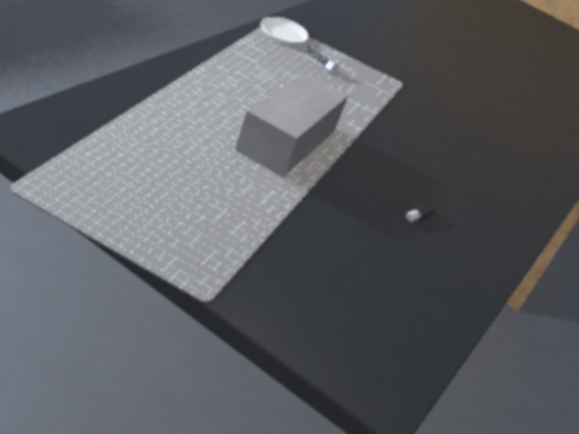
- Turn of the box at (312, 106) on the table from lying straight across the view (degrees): 62 degrees
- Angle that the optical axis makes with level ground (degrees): 37 degrees
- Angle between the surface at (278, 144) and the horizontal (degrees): 90 degrees
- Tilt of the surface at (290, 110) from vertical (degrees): 90 degrees
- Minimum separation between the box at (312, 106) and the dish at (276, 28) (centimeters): 18.4 cm
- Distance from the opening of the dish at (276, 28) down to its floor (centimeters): 0.9 cm
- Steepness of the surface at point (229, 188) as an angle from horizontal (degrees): 0 degrees
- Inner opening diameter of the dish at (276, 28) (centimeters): 7.6 cm
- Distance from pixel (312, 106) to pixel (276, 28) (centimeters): 33.0 cm
